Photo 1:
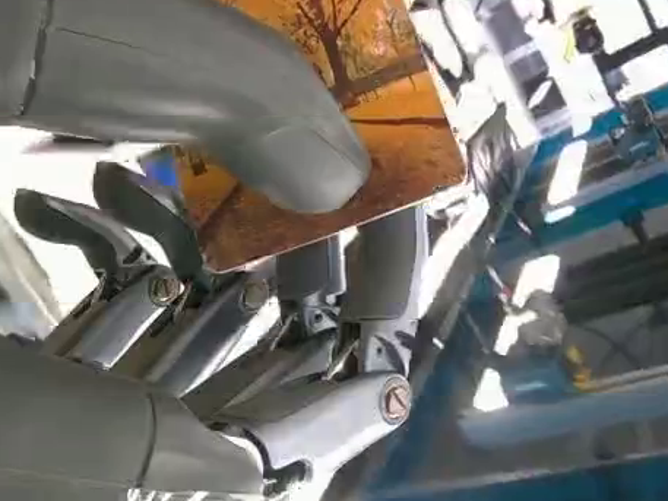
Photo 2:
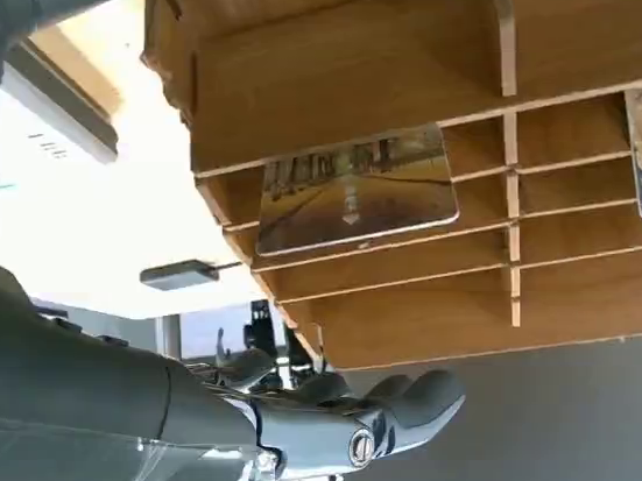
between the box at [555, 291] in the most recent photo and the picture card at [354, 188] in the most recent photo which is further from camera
the box
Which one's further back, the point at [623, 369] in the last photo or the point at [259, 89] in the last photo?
the point at [623, 369] in the last photo
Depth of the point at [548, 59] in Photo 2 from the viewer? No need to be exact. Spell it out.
fourteen centimetres
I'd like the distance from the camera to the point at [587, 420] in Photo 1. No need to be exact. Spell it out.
two hundred twenty-seven centimetres
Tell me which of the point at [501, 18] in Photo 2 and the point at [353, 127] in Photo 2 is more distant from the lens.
the point at [353, 127] in Photo 2
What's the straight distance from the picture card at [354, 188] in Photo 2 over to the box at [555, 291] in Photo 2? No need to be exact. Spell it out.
fifteen centimetres
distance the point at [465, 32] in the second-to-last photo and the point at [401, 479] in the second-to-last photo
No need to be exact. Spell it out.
one hundred seventy-one centimetres
